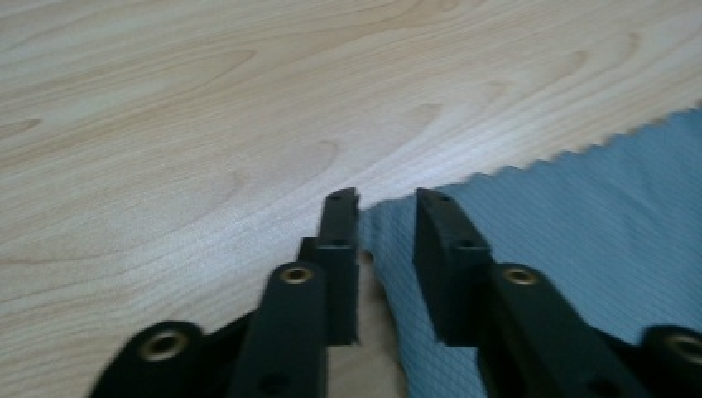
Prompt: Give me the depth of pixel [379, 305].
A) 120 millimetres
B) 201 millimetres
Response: A

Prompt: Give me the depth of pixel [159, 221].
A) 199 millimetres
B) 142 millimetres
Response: B

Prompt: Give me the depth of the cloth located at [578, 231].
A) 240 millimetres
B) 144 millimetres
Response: B

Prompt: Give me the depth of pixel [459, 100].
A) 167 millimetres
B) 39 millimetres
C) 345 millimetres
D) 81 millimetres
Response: A

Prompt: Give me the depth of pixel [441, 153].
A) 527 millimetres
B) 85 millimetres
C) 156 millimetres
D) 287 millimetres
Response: C

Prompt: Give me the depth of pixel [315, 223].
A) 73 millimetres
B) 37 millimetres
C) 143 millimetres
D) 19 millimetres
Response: C

